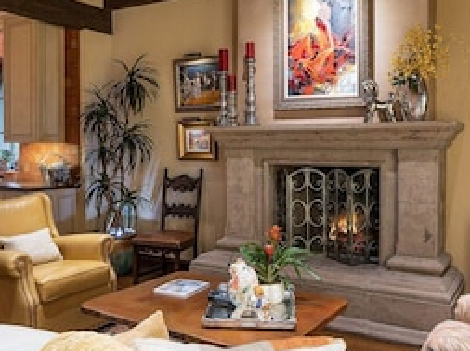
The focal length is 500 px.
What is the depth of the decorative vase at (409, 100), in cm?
352.1
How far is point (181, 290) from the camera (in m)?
2.922
